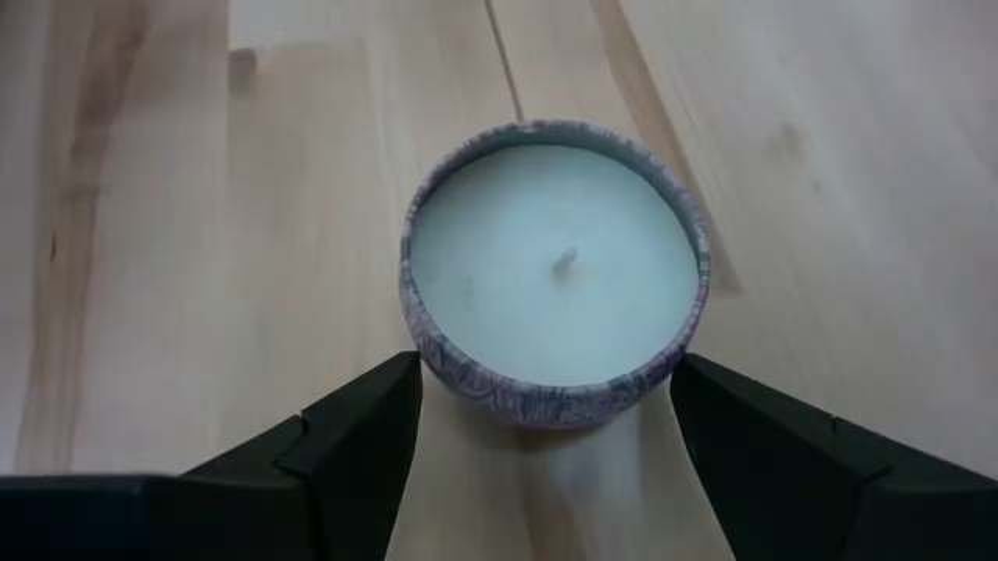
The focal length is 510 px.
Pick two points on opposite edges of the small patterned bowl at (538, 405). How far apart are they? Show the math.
True size ≈ 6.0 cm
Edges: (483, 405), (618, 136)
Size in the image = √((618 - 483)² + (405 - 136)²) = 301 px
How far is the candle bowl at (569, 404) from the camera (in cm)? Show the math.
True size ≈ 5.8 cm
Edges: (411, 201), (689, 340)
Size in the image = √((689 - 411)² + (340 - 201)²) = 311 px
Depth = focal length · true size / size in the image = 510 · 5.8 / 311 = 9.5 cm
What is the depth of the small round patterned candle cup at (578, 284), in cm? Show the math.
True size ≈ 5.8 cm
Edges: (411, 201), (689, 340)
Size in the image = √((689 - 411)² + (340 - 201)²) = 311 px
Depth = focal length · true size / size in the image = 510 · 5.8 / 311 = 9.5 cm
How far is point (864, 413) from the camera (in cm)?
12.0
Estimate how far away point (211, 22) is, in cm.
16.7
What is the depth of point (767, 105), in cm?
15.7
